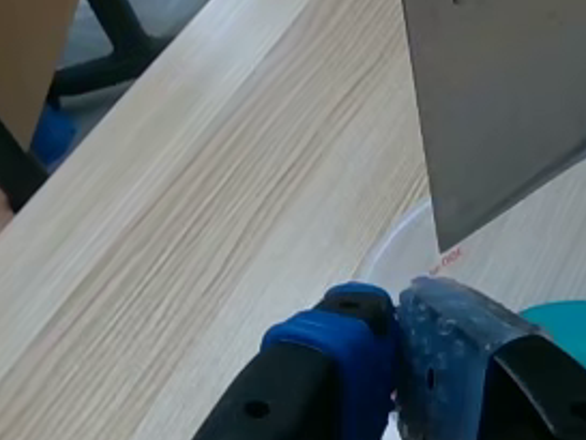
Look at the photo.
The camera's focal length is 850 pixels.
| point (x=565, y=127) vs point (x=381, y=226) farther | point (x=381, y=226) |
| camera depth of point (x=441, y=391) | 4.4 inches |
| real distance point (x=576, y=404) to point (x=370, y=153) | 11.5 inches |
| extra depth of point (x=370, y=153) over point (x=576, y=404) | 11.3 inches |
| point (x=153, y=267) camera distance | 14.7 inches |
